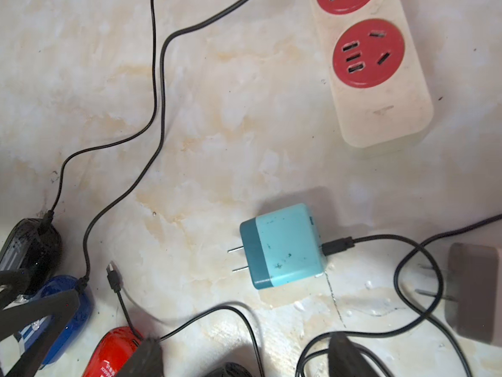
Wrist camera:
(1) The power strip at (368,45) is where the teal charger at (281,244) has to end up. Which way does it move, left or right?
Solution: Right
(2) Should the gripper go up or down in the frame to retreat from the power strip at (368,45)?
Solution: Down
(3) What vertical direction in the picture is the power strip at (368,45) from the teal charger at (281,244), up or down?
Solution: Up
